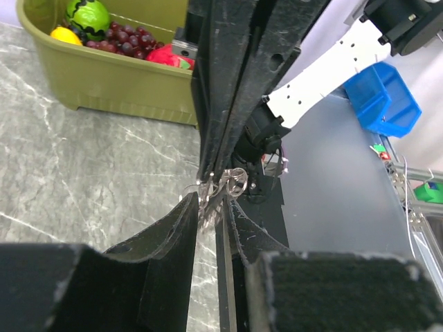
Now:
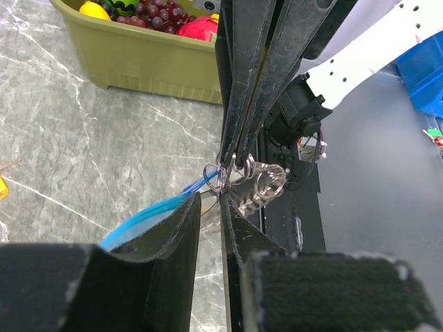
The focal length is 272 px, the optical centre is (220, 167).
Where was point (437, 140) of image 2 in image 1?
[382, 155]
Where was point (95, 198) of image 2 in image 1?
[65, 218]
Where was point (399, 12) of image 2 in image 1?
[339, 47]
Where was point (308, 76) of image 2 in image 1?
[268, 99]
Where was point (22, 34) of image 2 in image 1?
out of view
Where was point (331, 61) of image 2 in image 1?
[288, 86]
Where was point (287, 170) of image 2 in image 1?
[253, 185]
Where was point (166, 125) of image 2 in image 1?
[137, 144]
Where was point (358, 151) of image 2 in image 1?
[315, 166]
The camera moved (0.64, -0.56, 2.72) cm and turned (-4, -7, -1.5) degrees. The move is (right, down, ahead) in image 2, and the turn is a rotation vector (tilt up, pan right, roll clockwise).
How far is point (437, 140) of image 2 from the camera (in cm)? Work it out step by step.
Match in image 1: (382, 155)
Lens distortion: small
Without the rotation = (382, 155) rotated by (4, 7, 1.5) degrees = (432, 139)
Shift in x = 432 - 437 = -5 px, too small to triangulate
Estimated depth: about 70.7 cm
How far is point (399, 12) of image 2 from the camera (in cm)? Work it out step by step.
Match in image 1: (339, 47)
Lens distortion: small
Without the rotation = (339, 47) rotated by (4, 7, 1.5) degrees = (390, 18)
Shift in x = 390 - 399 = -9 px, too small to triangulate
Estimated depth: about 35.1 cm
